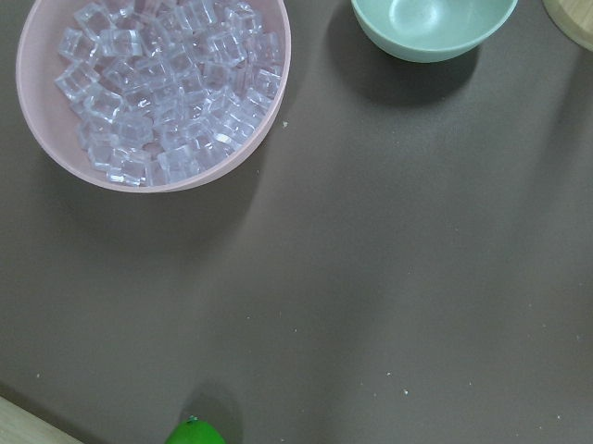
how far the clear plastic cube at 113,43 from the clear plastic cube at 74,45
2.9 cm
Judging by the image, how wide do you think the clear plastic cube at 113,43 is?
2.0 cm
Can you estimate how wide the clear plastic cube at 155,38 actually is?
2.2 cm
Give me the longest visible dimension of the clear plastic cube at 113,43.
3.1 cm
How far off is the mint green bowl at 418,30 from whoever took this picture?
38.1 cm
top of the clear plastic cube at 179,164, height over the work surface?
7.8 cm
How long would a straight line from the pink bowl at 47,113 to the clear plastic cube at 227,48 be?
14.6 cm
